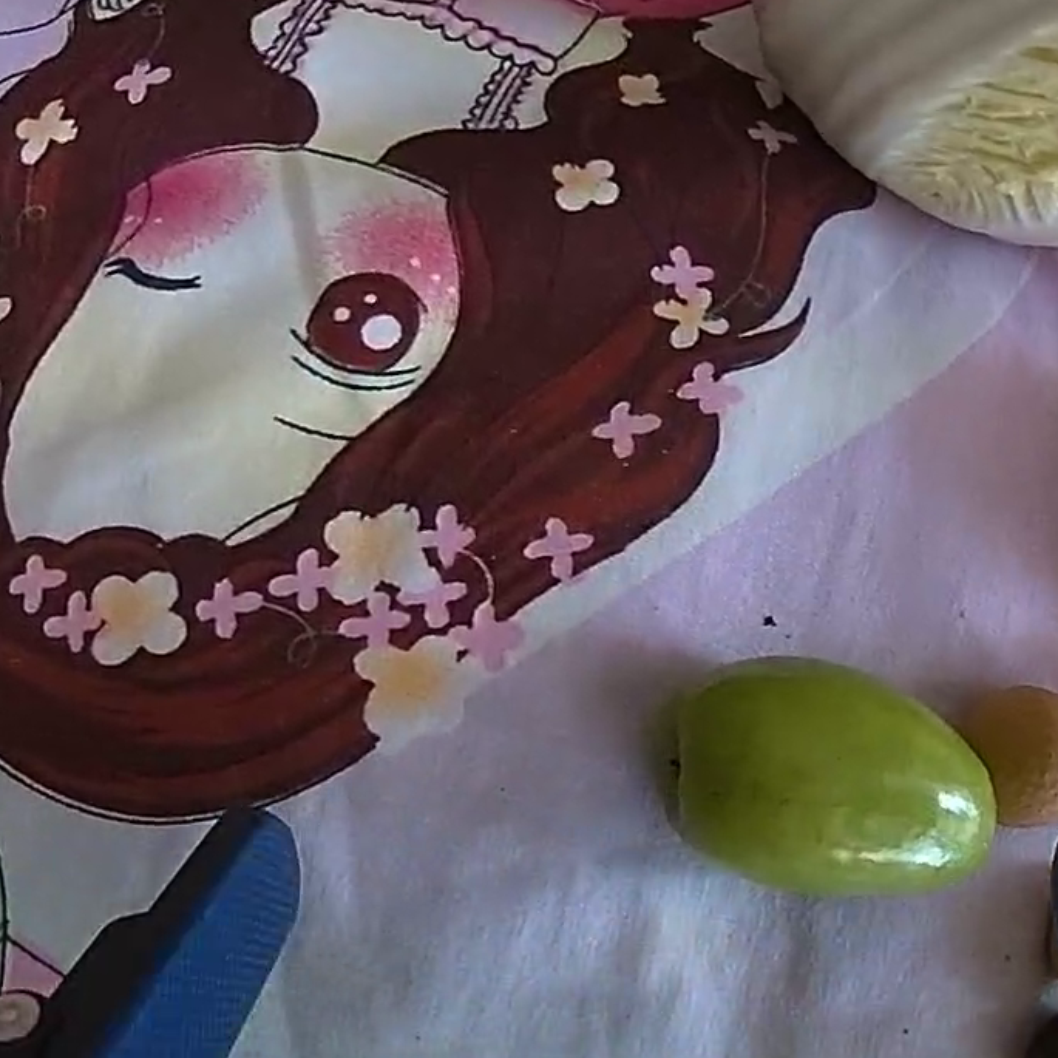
Query: If arms enter from the left and right edges of the photo and the nearer arm always does the grasp, should the right arm take the green fruit seen at (x=830, y=799)?
Result: yes
Query: Which way would you flick the brown longan seen at (x=1030, y=756), right or left from the camera's view, to widen its gap to the green fruit seen at (x=830, y=799)?
Result: right
Query: Moving the brown longan seen at (x=1030, y=756) away from the photo's centre by pulling: which side is the puller on, left or right?
Result: right
